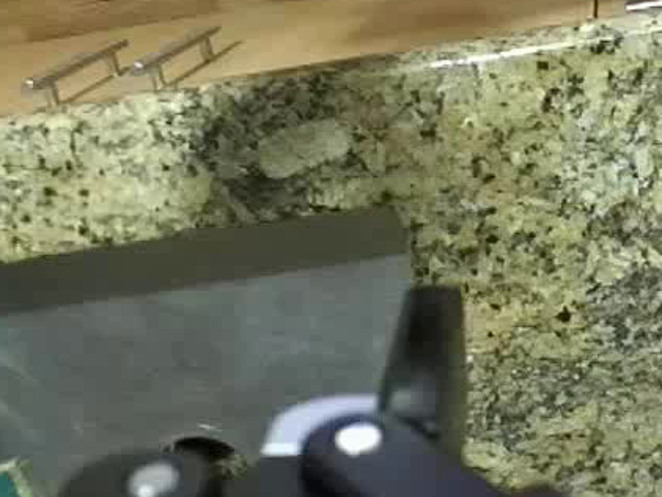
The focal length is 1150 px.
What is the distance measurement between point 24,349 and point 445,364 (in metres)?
0.993

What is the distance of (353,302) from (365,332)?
0.029 metres

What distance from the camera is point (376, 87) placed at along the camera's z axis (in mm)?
757

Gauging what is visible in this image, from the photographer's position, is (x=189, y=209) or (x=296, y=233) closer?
(x=189, y=209)

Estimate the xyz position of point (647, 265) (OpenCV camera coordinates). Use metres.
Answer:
(0.212, 0.012, 0.756)

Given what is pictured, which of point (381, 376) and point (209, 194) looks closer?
point (209, 194)

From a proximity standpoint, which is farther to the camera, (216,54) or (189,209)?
(216,54)

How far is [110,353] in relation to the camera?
3.501ft

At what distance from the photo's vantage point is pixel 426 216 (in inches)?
30.69

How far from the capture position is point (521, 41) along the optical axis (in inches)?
28.93

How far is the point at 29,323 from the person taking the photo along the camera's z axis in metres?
1.078

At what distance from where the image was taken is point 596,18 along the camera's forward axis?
0.754m

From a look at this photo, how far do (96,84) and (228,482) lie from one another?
0.851m

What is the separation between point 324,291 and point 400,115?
10.59 inches

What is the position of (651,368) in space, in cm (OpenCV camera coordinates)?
(22.2, 8.5, 78.1)

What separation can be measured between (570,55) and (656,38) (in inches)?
2.21

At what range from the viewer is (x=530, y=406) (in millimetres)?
810

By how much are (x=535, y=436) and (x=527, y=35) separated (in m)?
0.285

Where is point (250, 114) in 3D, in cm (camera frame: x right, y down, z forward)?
(-5.0, -8.9, 78.3)

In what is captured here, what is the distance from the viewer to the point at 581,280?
770mm

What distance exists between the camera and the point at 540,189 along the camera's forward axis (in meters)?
0.756
